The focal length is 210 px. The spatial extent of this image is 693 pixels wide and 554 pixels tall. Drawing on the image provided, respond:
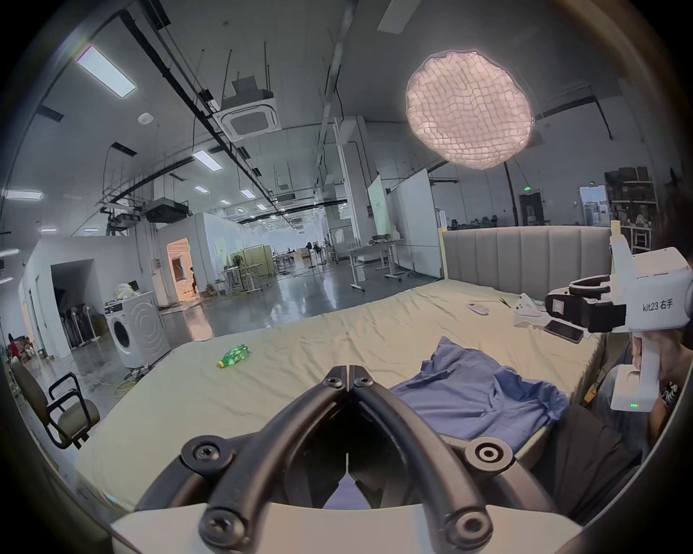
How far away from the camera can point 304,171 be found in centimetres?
728.5

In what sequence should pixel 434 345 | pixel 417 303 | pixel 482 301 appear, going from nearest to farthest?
pixel 434 345 < pixel 482 301 < pixel 417 303

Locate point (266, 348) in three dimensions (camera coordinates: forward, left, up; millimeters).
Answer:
(890, 381, -336)

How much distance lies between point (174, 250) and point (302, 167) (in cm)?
577.7

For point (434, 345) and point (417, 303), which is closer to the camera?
point (434, 345)

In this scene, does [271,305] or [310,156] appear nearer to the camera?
[271,305]

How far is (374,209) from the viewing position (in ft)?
15.647

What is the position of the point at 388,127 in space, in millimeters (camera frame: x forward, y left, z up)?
(6190, -1539, 5582)

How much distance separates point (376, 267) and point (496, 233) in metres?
4.558

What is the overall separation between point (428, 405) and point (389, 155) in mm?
8181

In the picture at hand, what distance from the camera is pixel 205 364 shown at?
2.535 feet

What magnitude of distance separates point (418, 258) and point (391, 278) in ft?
2.187

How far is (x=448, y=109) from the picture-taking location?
2.967ft

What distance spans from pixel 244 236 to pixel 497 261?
7.627 meters

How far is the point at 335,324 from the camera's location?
104.7 cm

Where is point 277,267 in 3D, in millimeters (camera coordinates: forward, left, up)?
(6851, 2415, 376)

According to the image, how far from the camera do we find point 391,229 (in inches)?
161.20

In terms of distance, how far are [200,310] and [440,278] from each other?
17.668ft

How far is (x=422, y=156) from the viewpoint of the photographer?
7043 mm

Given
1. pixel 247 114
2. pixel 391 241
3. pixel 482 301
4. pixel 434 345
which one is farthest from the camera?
pixel 391 241

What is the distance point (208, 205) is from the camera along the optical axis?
20.266 ft

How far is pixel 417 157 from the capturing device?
23.053ft
